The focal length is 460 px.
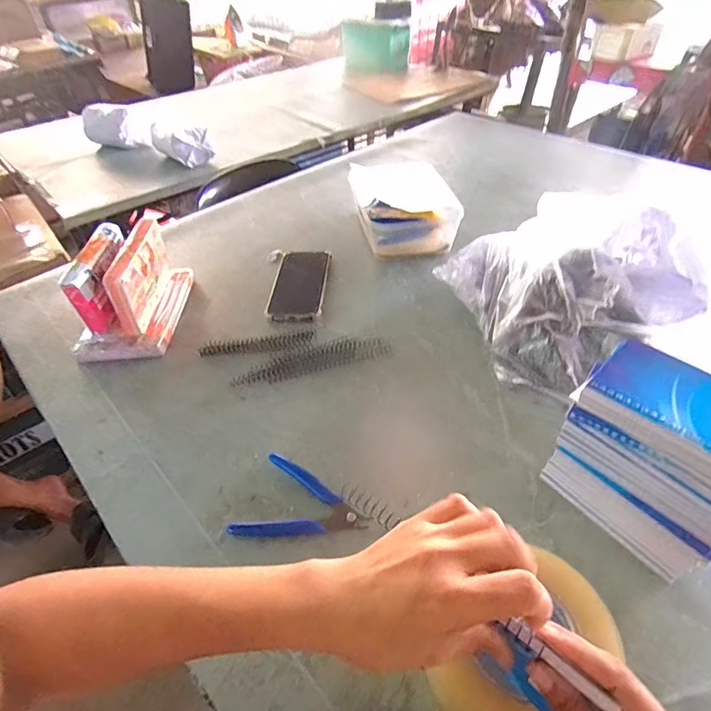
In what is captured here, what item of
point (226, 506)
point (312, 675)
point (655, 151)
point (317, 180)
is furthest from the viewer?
point (655, 151)

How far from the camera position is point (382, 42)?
2.34m

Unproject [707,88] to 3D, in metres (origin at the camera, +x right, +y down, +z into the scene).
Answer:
(1.198, -0.910, 1.568)

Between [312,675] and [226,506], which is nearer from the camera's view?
[312,675]

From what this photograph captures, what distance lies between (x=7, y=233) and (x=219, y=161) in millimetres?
681

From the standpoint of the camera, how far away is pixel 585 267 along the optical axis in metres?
0.58

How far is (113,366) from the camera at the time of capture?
2.062 feet

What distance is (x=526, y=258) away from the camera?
63.1cm

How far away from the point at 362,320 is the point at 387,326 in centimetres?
3.7

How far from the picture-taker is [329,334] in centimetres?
63.6

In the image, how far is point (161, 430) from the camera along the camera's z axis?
0.53 metres

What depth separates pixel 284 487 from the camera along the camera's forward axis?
1.549 feet

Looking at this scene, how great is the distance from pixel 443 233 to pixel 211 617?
2.214 feet

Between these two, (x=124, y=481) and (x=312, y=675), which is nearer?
(x=312, y=675)

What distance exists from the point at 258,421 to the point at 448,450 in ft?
0.71

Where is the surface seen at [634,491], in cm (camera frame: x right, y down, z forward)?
(22.6, 11.0, 37.2)

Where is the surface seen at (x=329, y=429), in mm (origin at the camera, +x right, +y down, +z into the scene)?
(-30, 84, 523)

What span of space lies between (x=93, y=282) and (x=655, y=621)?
696 mm

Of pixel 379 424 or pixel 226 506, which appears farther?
pixel 379 424

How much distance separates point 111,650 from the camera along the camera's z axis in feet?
0.85

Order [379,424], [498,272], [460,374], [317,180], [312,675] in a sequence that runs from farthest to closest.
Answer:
[317,180] → [498,272] → [460,374] → [379,424] → [312,675]

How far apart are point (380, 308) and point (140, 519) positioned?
405mm

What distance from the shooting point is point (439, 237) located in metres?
0.78
